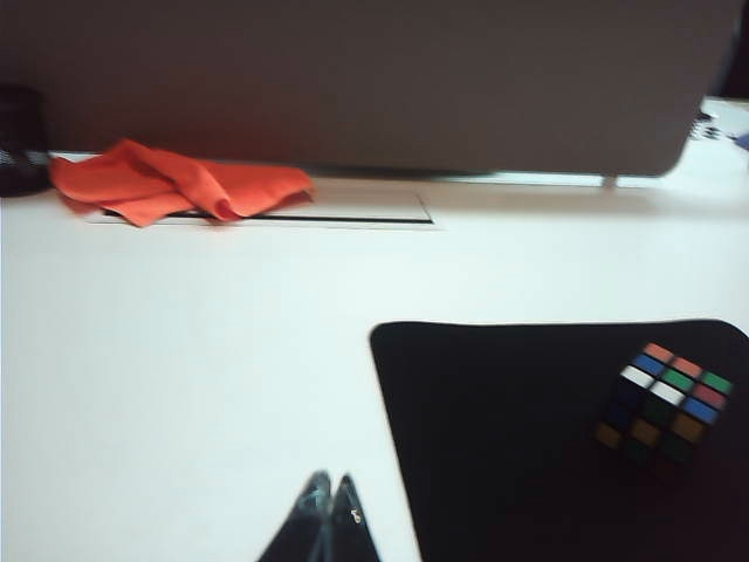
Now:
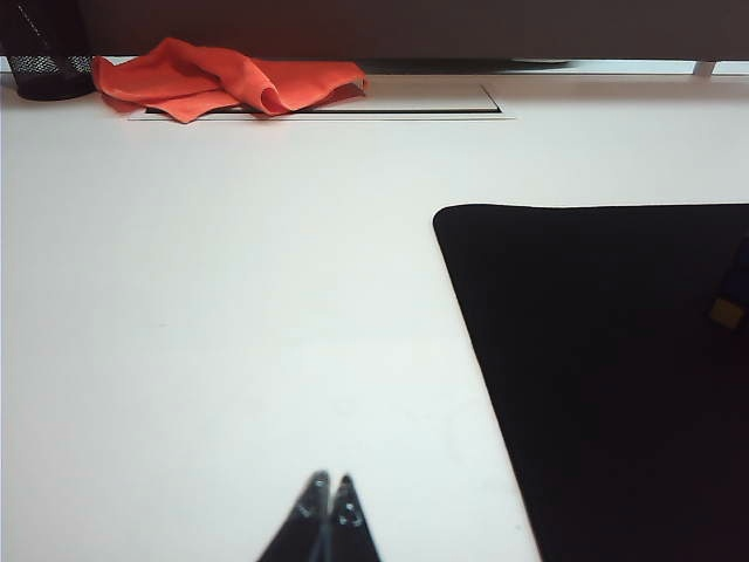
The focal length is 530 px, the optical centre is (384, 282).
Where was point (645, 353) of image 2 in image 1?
[541, 470]
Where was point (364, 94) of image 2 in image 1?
[311, 199]
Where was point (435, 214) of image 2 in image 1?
[371, 330]
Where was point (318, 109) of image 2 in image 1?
[268, 214]
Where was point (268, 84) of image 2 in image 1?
[222, 195]
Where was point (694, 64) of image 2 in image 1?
[598, 178]
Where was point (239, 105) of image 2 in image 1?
[193, 209]
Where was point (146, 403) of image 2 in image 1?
[102, 529]
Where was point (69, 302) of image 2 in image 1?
[28, 423]
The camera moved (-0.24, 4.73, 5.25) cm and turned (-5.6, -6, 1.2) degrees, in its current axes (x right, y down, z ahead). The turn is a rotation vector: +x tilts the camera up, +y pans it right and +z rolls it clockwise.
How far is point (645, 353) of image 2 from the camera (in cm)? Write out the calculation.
In image 1: (541, 470)
Lens distortion: small
With the camera's turn undone = (541, 470) rotated by (5.6, 6, -1.2) degrees = (601, 415)
Parallax in y = 415 − 353 = 62 px
Pixels from centre = 415 − 282 = 133 px
Depth = (focal length × move down − pixels from centre × move ahead) / parallax = (530 × 4.73 − 133 × 5.25) / 62 = (2506.9 − 698.25) / 62 = 1808.65 / 62 = 29.2 cm
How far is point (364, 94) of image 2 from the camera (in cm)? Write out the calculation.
In image 1: (311, 199)
Lens distortion: small
With the camera's turn undone = (311, 199) rotated by (5.6, 6, -1.2) degrees = (364, 147)
Parallax in y = 147 − 94 = 53 px
Pixels from centre = 147 − 282 = -135 px
Depth = (focal length × move down − pixels from centre × move ahead) / parallax = (530 × 4.73 − (-135) × 5.25) / 53 = (2506.9 − (-708.75)) / 53 = 3215.65 / 53 = 60.7 cm
